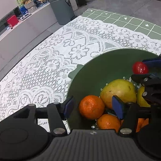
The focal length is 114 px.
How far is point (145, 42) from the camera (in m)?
0.321
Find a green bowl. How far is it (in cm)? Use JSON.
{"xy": [100, 68], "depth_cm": 22.1}
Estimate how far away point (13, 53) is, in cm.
118.5
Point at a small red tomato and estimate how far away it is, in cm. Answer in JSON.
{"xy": [140, 68], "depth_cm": 18.5}
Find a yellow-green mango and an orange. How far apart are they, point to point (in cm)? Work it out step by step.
Yellow-green mango: at (119, 91), depth ≈ 18.6 cm
Orange: at (92, 107), depth ≈ 17.9 cm
Difference across the image ≈ 5.2 cm
Depth difference = 18.6 − 17.9 = 0.7 cm
Distance = √(difference across the image² + depth difference²) = √(5.2² + 0.7²) = 5.2 cm
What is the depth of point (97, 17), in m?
0.474
